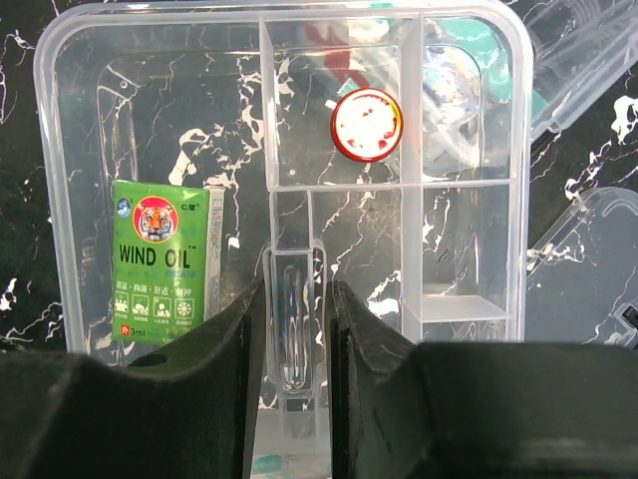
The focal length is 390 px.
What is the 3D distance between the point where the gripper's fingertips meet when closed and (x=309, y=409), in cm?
4.9

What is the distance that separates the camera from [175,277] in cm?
12.8

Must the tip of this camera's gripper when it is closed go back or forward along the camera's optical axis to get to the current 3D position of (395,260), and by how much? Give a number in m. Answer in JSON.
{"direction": "forward", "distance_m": 0.168}

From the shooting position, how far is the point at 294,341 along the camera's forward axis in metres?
0.150

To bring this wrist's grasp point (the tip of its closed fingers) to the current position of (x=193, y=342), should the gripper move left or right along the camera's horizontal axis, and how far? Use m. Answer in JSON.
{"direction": "left", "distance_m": 0.019}

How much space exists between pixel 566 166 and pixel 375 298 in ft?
0.639

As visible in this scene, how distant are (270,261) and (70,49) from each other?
0.098 meters

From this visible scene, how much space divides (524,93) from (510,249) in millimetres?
56

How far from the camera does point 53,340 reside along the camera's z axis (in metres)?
0.301

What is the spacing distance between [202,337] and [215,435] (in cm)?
2.6

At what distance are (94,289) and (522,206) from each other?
161mm

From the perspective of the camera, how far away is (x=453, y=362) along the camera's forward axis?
33 millimetres

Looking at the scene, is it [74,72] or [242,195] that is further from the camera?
[242,195]

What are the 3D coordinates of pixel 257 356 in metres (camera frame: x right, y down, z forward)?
(-0.018, 0.032, 0.111)

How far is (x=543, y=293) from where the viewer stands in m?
0.328

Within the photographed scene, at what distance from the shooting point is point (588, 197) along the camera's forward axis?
32.7cm

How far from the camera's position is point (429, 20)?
0.140m

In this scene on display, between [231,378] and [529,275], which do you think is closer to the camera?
[231,378]

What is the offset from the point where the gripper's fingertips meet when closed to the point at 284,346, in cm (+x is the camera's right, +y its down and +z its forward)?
(-0.5, 2.3, 0.1)

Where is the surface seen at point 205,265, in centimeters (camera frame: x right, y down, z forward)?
(-3.8, 0.7, 12.9)

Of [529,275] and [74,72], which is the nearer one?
[74,72]

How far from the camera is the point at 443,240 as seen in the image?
1.005 feet

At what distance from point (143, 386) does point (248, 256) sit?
269 mm

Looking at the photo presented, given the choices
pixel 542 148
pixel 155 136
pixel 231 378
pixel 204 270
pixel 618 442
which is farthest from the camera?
pixel 542 148

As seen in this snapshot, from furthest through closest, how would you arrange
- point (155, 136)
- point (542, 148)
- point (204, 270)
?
point (542, 148) → point (155, 136) → point (204, 270)

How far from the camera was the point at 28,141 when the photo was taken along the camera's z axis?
0.292m

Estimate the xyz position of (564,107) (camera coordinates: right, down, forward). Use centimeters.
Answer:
(20.3, -11.2, 32.1)
